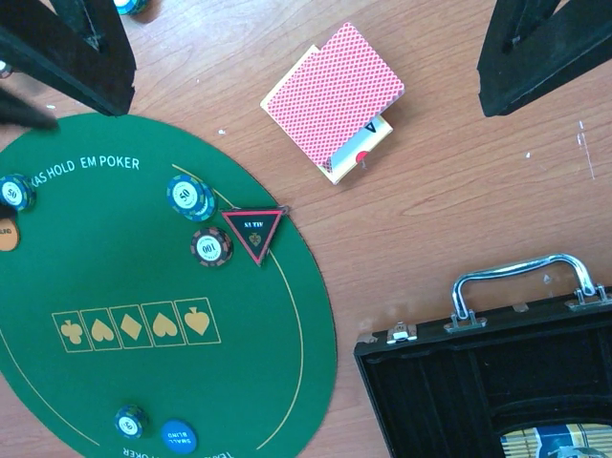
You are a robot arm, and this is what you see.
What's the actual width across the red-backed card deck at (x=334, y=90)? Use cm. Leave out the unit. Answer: 8.9
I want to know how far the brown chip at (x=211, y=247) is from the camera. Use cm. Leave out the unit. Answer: 37.0
